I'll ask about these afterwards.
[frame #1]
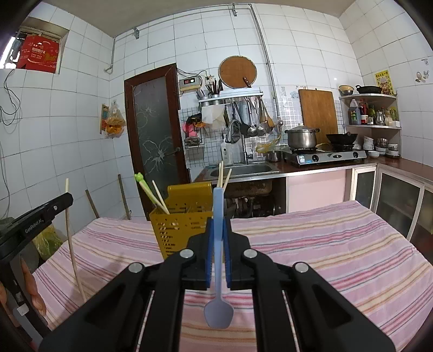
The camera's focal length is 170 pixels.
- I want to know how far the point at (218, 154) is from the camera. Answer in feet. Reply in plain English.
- The point at (218, 154) sits 5.2 ft from the camera.
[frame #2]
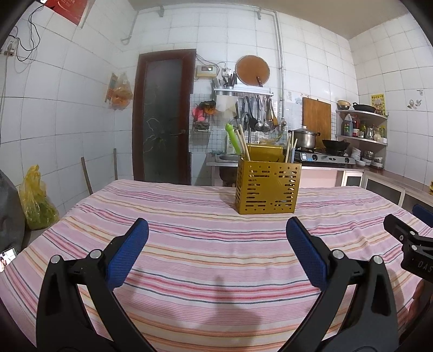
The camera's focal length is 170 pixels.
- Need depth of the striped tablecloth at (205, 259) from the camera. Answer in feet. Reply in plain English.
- The camera sees the striped tablecloth at (205, 259) at a depth of 0.8 ft.
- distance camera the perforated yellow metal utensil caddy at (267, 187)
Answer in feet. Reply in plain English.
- The perforated yellow metal utensil caddy at (267, 187) is at a depth of 1.3 ft.
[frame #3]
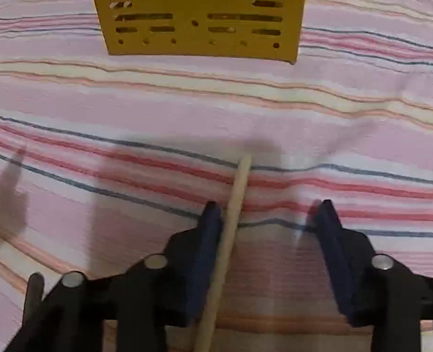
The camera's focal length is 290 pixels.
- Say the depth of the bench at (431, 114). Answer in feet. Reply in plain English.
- From the viewpoint of this photo, the bench at (431, 114) is 0.5 ft away.
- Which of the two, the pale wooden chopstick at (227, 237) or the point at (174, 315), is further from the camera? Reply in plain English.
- Out of the pale wooden chopstick at (227, 237) and the point at (174, 315), the one further from the camera is the pale wooden chopstick at (227, 237).
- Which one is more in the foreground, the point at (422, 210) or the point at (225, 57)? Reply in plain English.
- Looking at the point at (422, 210) and the point at (225, 57), what sits nearer the lens is the point at (422, 210).
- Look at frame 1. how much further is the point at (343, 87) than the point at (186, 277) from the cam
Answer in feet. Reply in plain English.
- Depth-wise, the point at (343, 87) exceeds the point at (186, 277) by 3.8 ft.
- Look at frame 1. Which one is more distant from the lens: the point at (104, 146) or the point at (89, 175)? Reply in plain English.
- Of the two, the point at (104, 146) and the point at (89, 175), the farther is the point at (104, 146).
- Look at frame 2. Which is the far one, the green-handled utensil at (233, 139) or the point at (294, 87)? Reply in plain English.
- In terms of distance to the camera, between the green-handled utensil at (233, 139) and the point at (294, 87) the larger belongs to the point at (294, 87).
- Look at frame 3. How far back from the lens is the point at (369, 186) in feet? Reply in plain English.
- The point at (369, 186) lies at roughly 0.4 ft from the camera.
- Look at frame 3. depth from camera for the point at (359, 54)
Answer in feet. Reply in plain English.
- The point at (359, 54) lies at roughly 0.6 ft from the camera.
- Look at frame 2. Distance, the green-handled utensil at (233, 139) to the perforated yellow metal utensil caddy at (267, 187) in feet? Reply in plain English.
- The actual distance between the green-handled utensil at (233, 139) and the perforated yellow metal utensil caddy at (267, 187) is close to 0.5 ft.
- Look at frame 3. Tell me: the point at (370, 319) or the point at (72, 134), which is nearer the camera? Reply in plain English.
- Of the two, the point at (370, 319) and the point at (72, 134), the one nearest the camera is the point at (370, 319).
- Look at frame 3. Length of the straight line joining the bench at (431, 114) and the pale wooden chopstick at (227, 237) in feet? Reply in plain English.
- From the bench at (431, 114) to the pale wooden chopstick at (227, 237) it is 0.5 ft.
